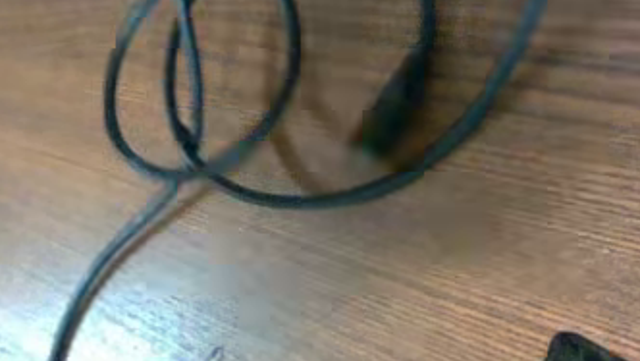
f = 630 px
<question>does the point at [627, 136] sit further than 9.6 cm away from the lens
Return a boolean.</question>
<answer>True</answer>
<question>For this photo, is the point at [461, 155] or the point at [241, 207] closer to the camera? Tell me briefly.</question>
<answer>the point at [461, 155]</answer>
<question>Does the point at [311, 22] fall at a range of less than 21 cm from the camera? Return a boolean.</question>
<answer>False</answer>
<question>Is the point at [469, 236] nearer to the point the photo was taken from than the point at [257, 334]? Return a boolean.</question>
<answer>True</answer>
